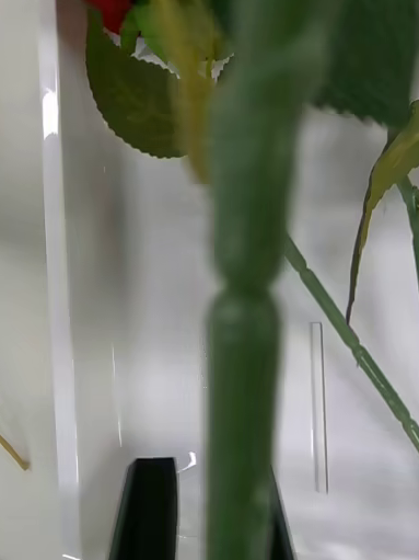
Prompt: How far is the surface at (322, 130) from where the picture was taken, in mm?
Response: 184

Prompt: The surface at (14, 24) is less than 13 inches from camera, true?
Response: yes

